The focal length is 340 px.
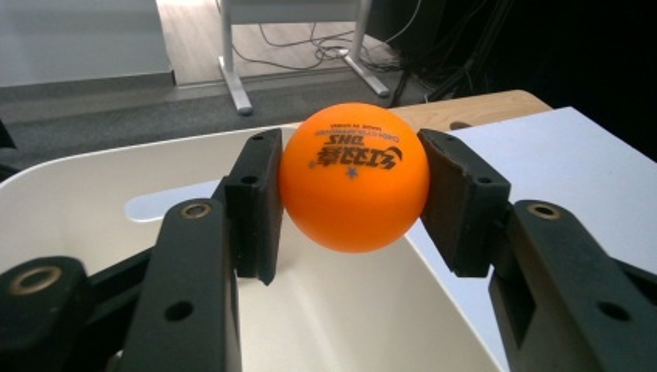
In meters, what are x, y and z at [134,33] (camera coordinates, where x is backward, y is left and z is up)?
(-1.536, 0.895, 0.704)

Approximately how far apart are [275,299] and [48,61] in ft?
5.933

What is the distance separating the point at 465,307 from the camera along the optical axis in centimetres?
31.1

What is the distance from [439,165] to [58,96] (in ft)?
6.324

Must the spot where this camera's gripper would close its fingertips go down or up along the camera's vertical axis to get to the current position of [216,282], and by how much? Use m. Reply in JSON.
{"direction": "down", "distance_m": 0.021}

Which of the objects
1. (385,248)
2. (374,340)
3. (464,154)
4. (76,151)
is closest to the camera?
(464,154)

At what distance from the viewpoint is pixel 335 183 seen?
0.089 meters

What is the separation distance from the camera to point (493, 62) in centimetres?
160.6

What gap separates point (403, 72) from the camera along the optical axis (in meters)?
2.126

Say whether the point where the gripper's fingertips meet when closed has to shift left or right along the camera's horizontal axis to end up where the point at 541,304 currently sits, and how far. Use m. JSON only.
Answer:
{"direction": "right", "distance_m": 0.034}

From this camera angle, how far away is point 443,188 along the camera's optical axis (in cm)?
9.2

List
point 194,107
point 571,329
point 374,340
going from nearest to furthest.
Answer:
1. point 571,329
2. point 374,340
3. point 194,107

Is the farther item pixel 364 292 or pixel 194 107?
pixel 194 107

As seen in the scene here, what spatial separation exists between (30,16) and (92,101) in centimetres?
36.7

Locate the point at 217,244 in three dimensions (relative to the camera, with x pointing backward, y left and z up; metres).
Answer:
(-0.065, 0.021, -0.011)

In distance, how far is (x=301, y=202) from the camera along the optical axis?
9.4 centimetres

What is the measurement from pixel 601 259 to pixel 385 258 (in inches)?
5.29

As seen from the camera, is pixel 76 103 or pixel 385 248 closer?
pixel 385 248

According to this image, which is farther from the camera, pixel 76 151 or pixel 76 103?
pixel 76 103

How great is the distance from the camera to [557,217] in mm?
73

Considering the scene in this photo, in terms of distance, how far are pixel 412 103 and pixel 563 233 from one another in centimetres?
197.3

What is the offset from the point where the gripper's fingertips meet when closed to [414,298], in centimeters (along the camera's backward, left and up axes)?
(-6.6, -4.0, -6.3)

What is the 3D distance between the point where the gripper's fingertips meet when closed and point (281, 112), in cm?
163.2

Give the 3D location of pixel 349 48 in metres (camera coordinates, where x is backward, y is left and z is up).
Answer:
(-2.311, -0.145, 0.946)

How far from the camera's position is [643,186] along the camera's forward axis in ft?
1.620

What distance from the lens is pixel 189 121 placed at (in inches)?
59.83

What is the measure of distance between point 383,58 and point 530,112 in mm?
1790
